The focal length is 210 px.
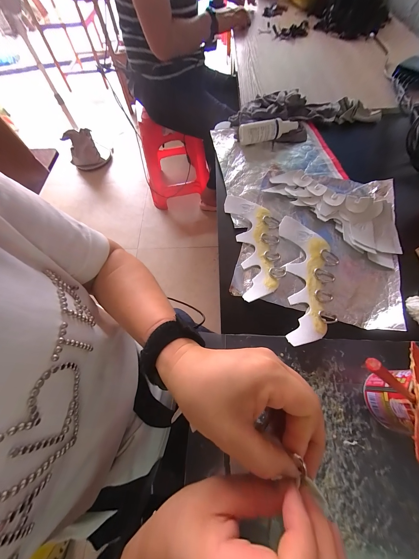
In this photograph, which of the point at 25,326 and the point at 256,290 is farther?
the point at 256,290

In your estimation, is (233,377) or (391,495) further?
(391,495)

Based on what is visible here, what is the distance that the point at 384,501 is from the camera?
0.707 feet

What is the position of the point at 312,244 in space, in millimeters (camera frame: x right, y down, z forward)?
(171, -58, 344)

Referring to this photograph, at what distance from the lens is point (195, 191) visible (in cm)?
130.9

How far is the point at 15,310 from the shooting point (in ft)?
0.45

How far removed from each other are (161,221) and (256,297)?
114.4 cm

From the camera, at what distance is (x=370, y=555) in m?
0.20

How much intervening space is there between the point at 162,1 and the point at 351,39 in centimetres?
65.2

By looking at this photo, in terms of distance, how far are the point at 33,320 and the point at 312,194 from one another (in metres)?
0.44

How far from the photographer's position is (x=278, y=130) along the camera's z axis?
0.46m

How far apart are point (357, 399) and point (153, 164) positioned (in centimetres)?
135.1

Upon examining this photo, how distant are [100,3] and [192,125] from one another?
4.738 feet

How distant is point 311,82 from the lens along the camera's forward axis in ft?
2.75

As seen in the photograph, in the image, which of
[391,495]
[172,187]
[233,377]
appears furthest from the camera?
[172,187]

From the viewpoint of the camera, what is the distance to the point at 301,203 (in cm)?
38.5

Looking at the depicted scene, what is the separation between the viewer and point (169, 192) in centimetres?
129.8

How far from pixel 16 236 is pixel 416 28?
1.38 m

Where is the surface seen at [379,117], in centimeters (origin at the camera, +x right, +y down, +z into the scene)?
(40.9, -39.0, 49.9)

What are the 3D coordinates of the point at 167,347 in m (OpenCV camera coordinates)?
(-0.034, 0.056, 0.171)

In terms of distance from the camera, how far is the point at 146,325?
0.633ft

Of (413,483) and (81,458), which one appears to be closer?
(81,458)

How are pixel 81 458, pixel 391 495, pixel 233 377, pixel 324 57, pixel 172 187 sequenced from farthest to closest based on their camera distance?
pixel 172 187 → pixel 324 57 → pixel 391 495 → pixel 81 458 → pixel 233 377
